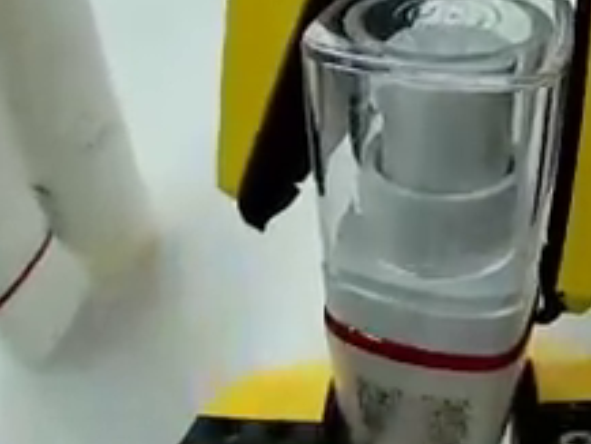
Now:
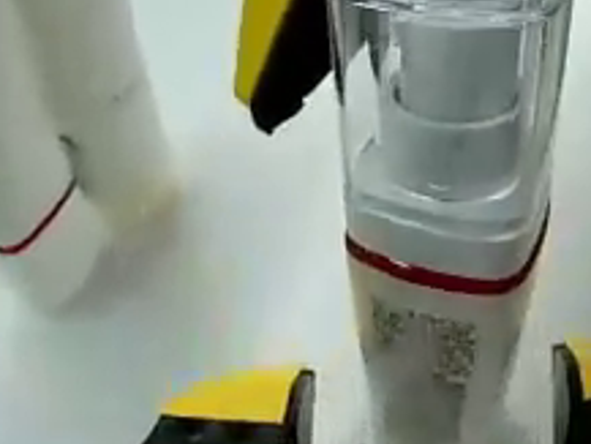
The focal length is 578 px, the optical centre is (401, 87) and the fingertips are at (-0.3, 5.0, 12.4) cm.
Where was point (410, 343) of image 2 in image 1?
[398, 419]
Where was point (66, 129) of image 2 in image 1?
[40, 177]
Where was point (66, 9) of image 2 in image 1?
[35, 53]
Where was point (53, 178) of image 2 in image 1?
[28, 229]
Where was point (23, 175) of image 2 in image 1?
out of view
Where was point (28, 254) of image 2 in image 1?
[5, 311]
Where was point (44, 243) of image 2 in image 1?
[22, 299]
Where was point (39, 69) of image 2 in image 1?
[10, 116]
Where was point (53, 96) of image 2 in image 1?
[25, 144]
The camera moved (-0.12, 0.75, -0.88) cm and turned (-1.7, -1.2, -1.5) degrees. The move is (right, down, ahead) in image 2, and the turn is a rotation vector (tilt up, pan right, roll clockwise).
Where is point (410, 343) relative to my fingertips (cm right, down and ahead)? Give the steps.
Match in image 1: (398, 419)
Lens distortion: too large to triangulate
Depth ≈ 9.4 cm
Right of the camera ≈ 0.2 cm
Down from the camera ≈ 4.5 cm
Offset = (right, down, depth) - fingertips = (0.2, 4.5, 9.4) - (-0.3, 5.0, 12.4) = (0.5, -0.5, -3.0) cm
Between the fingers? maybe
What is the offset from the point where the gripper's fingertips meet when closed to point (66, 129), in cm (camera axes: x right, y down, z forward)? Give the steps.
Match in image 1: (40, 177)
Lens distortion: too large to triangulate
Depth ≈ 17.1 cm
Right of the camera ≈ -11.3 cm
Down from the camera ≈ 1.4 cm
Offset = (right, down, depth) - fingertips = (-11.3, 1.4, 17.1) - (-0.3, 5.0, 12.4) = (-11.0, -3.6, 4.7) cm
Between the fingers? no
